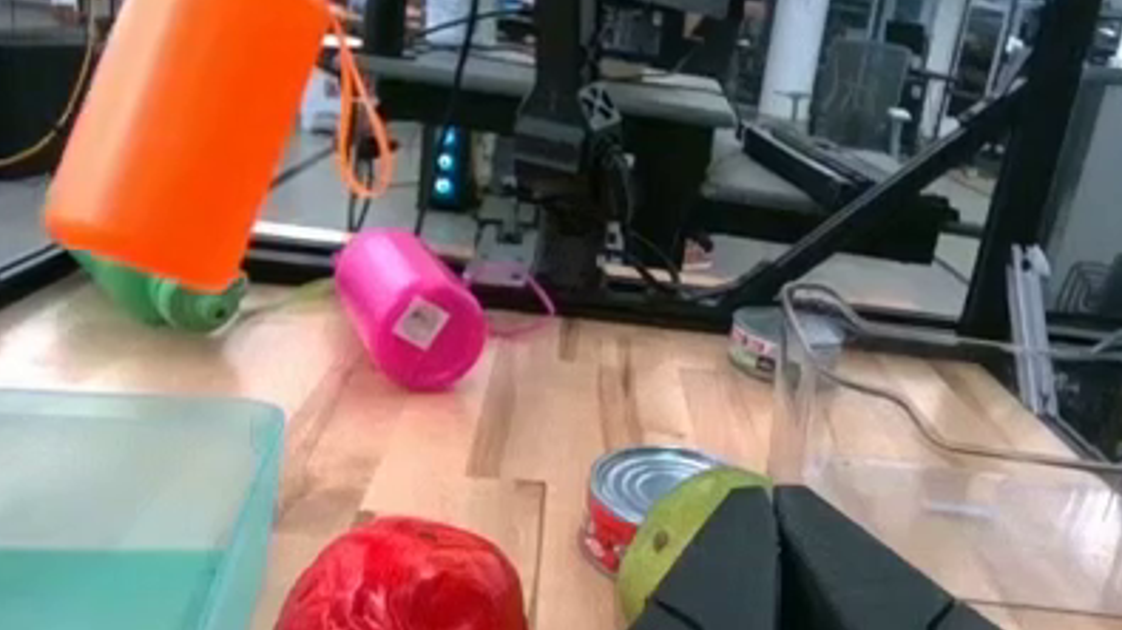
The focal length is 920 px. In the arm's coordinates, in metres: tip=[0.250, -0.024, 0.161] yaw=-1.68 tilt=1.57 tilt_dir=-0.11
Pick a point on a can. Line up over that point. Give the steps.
Can: at (640, 475)
Spot straight below the gripper: below the picture
Error right in the picture ≈ -0.015 m
Error up in the picture ≈ 0.301 m
Picture right, in the arm's axes = (cos(yaw), sin(yaw)) = (cos(-1.68), sin(-1.68)) = (-0.109, -0.994)
Picture up, in the arm's axes = (-sin(yaw), cos(yaw)) = (0.994, -0.109)
Move = error right × picture right + error up × picture up = -0.015 × (-0.109, -0.994) + 0.301 × (0.994, -0.109) = (0.301, -0.018) m
Target = tip + move = (0.250, -0.024) + (0.301, -0.018) = (0.551, -0.042) m
Distance to move = √(0.301² + (-0.018)²) = 0.302 m
Lined up before the move (within 0.02 m)? 0.302 ≥ 0.02, so no
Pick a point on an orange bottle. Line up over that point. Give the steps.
Orange bottle: at (174, 154)
Spot straight below the gripper: below the picture
Error right in the picture ≈ -0.211 m
Error up in the picture ≈ 0.263 m
Picture right, in the arm's axes = (cos(yaw), sin(yaw)) = (cos(-1.68), sin(-1.68)) = (-0.109, -0.994)
Picture up, in the arm's axes = (-sin(yaw), cos(yaw)) = (0.994, -0.109)
Move = error right × picture right + error up × picture up = -0.211 × (-0.109, -0.994) + 0.263 × (0.994, -0.109) = (0.284, 0.181) m
Target = tip + move = (0.250, -0.024) + (0.284, 0.181) = (0.534, 0.157) m
Distance to move = √(0.284² + 0.181²) = 0.337 m
Lined up before the move (within 0.02 m)? 0.337 ≥ 0.02, so no
